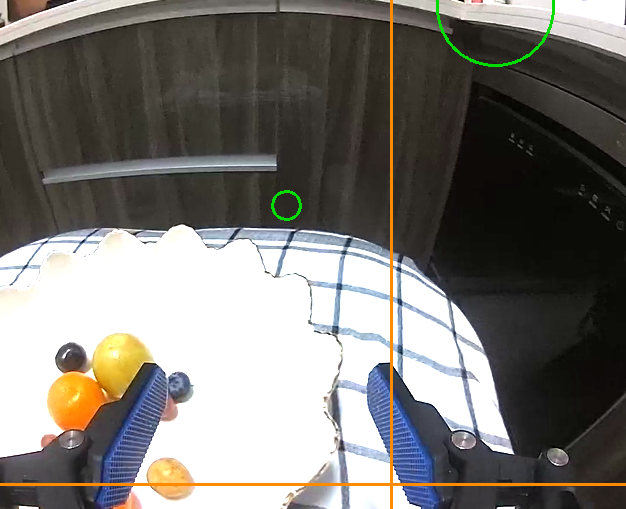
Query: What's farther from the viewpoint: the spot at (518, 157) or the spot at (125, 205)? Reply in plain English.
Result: Of the two, the spot at (518, 157) and the spot at (125, 205), the farther is the spot at (125, 205).
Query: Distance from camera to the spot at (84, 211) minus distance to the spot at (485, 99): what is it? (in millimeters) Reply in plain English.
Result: Subtracting the depth of the spot at (485, 99) from that of the spot at (84, 211) gives 157 mm.
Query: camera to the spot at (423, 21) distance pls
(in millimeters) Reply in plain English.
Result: From where the picture was taken, the spot at (423, 21) is about 581 mm away.
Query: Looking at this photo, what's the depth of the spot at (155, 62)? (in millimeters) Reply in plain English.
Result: The camera is separated from the spot at (155, 62) by 576 mm.
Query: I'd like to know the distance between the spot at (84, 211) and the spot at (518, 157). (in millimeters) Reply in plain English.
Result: The spot at (518, 157) lies at a distance from the spot at (84, 211) of about 939 mm.
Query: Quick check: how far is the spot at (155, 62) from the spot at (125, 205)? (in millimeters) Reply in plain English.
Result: Measured in 3D, the distance from the spot at (155, 62) to the spot at (125, 205) is 350 mm.
